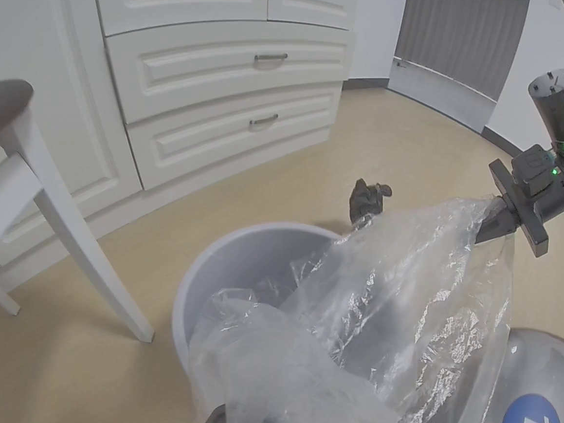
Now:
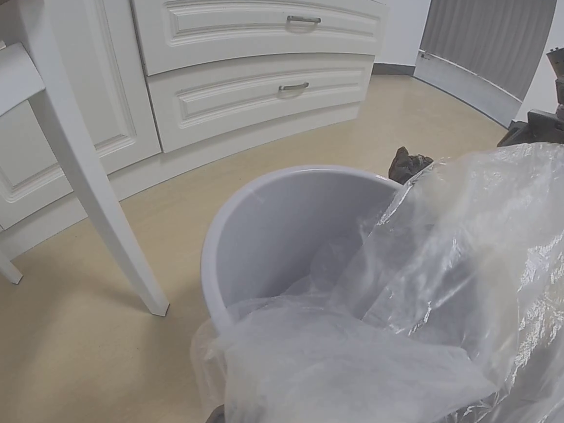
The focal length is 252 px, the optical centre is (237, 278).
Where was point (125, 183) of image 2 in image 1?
[110, 219]
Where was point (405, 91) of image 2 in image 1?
[378, 106]
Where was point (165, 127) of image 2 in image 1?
[144, 167]
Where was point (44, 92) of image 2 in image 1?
[42, 191]
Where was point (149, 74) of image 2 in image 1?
[128, 122]
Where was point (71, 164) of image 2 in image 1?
[67, 236]
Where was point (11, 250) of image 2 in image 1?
[8, 284]
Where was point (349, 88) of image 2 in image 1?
[318, 114]
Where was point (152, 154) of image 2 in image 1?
[134, 192]
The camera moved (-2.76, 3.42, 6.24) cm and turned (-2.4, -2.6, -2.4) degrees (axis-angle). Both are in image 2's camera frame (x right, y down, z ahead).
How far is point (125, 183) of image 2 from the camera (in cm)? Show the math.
Match in image 1: (110, 219)
Lens distortion: too large to triangulate
Depth by eye: about 54.9 cm
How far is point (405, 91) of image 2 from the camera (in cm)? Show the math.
Match in image 1: (378, 106)
Lens distortion: too large to triangulate
Depth by eye: about 119.0 cm
